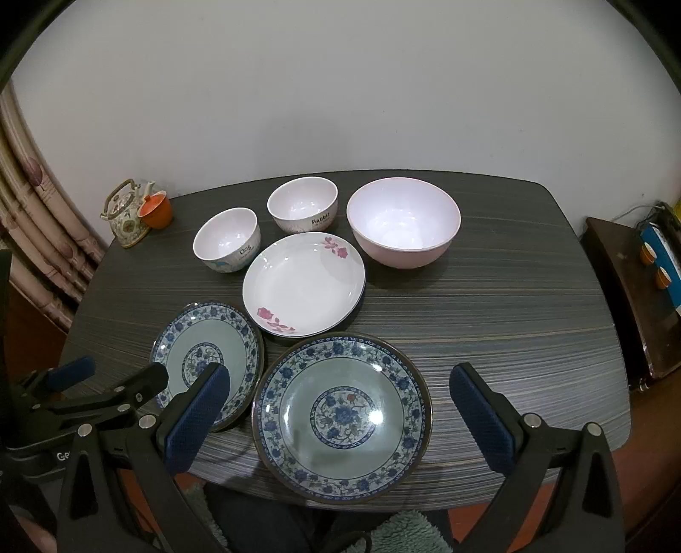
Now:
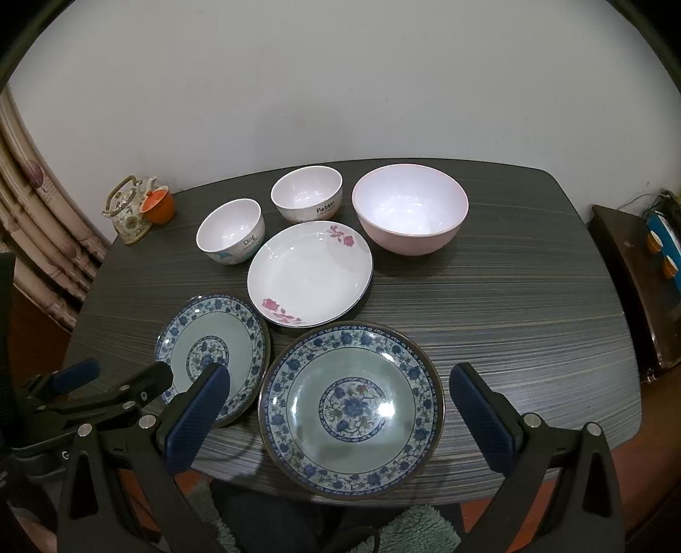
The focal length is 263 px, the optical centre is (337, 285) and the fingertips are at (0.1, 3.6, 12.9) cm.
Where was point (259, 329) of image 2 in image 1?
[253, 338]
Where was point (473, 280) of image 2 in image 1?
[464, 293]
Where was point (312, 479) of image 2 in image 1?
[303, 483]
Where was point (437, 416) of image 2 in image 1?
[425, 425]
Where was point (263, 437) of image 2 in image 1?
[256, 443]
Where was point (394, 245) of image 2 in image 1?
[387, 258]
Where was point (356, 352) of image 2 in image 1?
[347, 362]
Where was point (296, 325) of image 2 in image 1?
[289, 334]
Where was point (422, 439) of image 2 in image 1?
[410, 447]
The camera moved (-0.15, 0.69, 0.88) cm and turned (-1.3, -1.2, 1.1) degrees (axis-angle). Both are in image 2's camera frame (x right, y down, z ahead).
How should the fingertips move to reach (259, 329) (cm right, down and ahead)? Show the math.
In image 1: (253, 338)
Lens distortion: small
With the camera's turn undone = (253, 338) rotated by (1.3, 1.2, -1.1) degrees = (260, 333)
Parallax in y = 333 - 329 = 4 px, too small to triangulate
Estimated depth ≈ 31.7 cm
Right of the camera ≈ -9.9 cm
Down from the camera ≈ 5.7 cm
From the fingertips = (right, down, depth) - fingertips = (-9.9, 5.7, 31.7) - (0.1, 3.6, 12.9) = (-10.0, 2.1, 18.8) cm
Would the fingertips close on that exact spot? no
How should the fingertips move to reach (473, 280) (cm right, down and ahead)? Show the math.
In image 1: (464, 293)
Lens distortion: small
With the camera's turn undone = (464, 293) rotated by (1.3, 1.2, -1.1) degrees = (471, 285)
Parallax in y = 285 - 280 = 5 px, too small to triangulate
Estimated depth ≈ 32.0 cm
Right of the camera ≈ 18.3 cm
Down from the camera ≈ -0.6 cm
From the fingertips = (right, down, depth) - fingertips = (18.3, -0.6, 32.0) - (0.1, 3.6, 12.9) = (18.2, -4.2, 19.1) cm
Would the fingertips close on that exact spot? no
